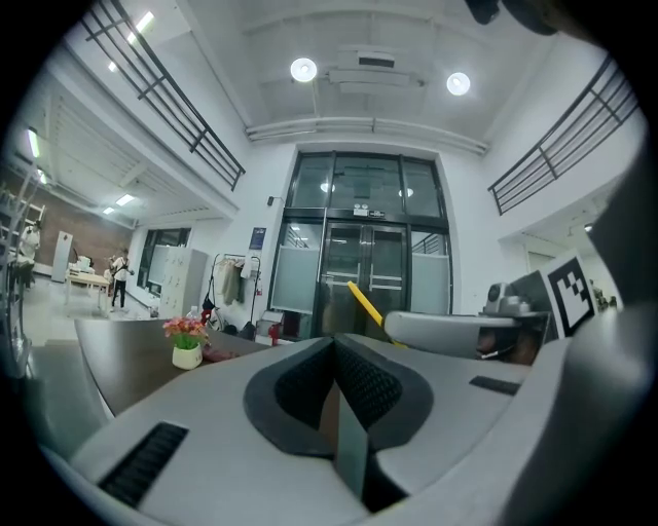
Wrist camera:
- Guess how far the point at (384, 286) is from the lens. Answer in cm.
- 282.4 cm
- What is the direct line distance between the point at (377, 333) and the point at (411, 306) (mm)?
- 830 mm
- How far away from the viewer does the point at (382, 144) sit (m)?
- 3.170 m
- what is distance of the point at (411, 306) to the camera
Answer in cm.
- 274.6 cm
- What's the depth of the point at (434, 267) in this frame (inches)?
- 112.6 in
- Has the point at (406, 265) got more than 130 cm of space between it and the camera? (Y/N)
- Y
